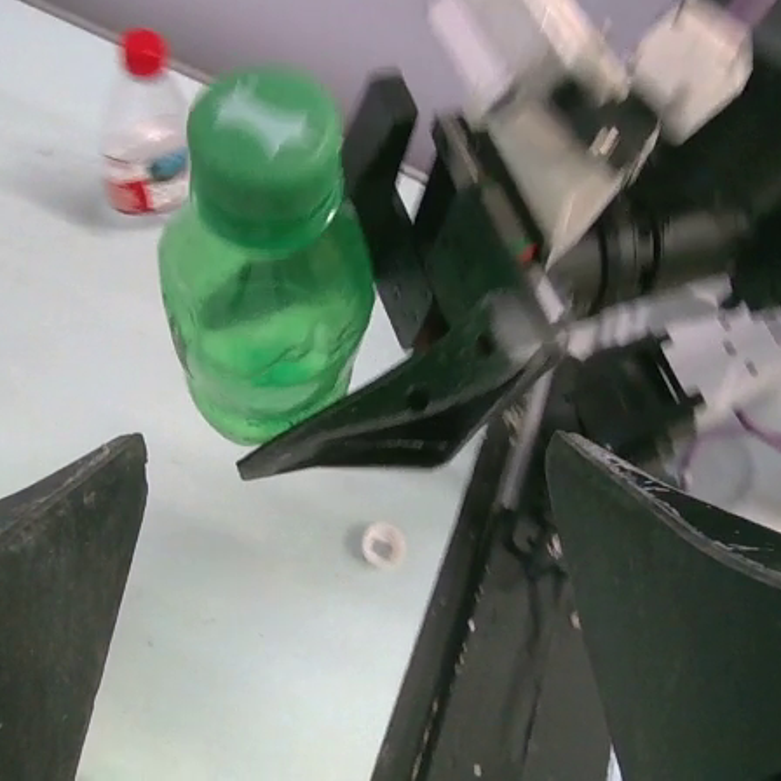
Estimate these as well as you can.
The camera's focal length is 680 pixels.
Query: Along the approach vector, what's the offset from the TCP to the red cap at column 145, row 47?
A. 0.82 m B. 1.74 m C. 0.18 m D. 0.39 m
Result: D.
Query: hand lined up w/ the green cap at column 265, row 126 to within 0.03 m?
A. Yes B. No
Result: B.
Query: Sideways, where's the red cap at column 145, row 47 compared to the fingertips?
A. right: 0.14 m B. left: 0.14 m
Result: B.
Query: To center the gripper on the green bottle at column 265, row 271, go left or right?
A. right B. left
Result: B.
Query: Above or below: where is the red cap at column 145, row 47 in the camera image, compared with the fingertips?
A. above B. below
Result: A.
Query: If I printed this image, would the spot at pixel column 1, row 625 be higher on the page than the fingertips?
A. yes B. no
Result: B.
